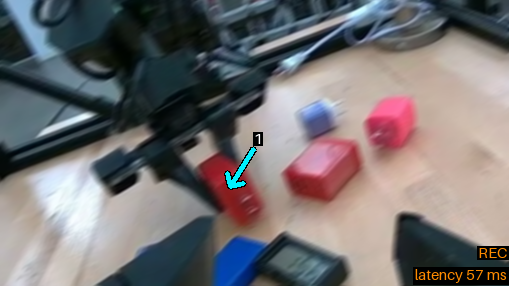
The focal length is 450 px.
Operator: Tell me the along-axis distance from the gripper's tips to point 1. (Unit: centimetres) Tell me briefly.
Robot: About 24.4 centimeters, forward only.
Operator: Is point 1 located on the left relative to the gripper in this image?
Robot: yes
